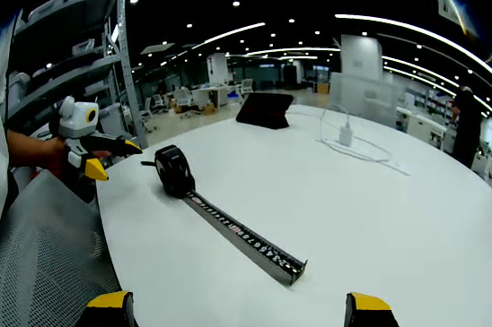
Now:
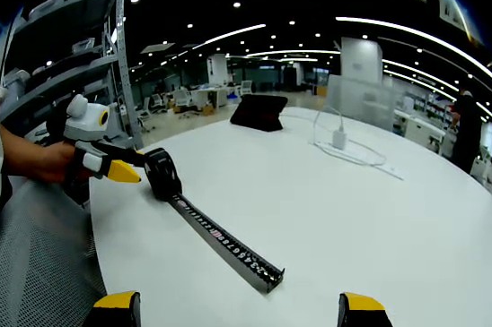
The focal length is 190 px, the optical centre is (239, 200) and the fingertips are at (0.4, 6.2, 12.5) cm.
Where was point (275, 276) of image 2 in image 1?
[298, 268]
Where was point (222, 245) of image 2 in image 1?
[242, 240]
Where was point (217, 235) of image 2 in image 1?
[236, 230]
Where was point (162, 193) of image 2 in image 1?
[175, 190]
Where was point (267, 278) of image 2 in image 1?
[289, 270]
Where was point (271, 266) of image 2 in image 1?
[293, 259]
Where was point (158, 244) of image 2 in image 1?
[174, 240]
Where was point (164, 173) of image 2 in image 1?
[178, 170]
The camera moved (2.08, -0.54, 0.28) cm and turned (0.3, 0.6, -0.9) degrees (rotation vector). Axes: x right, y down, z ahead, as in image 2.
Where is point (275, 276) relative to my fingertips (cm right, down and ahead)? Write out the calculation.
Same point in image 1: (298, 268)
Lens distortion: too large to triangulate
Depth by eye ≈ 18.1 cm
Right of the camera ≈ 3.7 cm
Down from the camera ≈ 7.8 cm
Offset = (right, down, depth) - fingertips = (3.7, 7.8, 18.1) - (0.4, 6.2, 12.5) = (3.3, 1.6, 5.6) cm
If I closed now, would that point be between the fingertips? no
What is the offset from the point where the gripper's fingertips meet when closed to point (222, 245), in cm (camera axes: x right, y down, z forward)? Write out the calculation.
Same point in image 1: (242, 240)
Lens distortion: too large to triangulate
Depth by eye ≈ 22.4 cm
Right of the camera ≈ -2.1 cm
Down from the camera ≈ 5.5 cm
Offset = (right, down, depth) - fingertips = (-2.1, 5.5, 22.4) - (0.4, 6.2, 12.5) = (-2.5, -0.7, 9.9) cm
If I closed now, would that point be between the fingertips? no
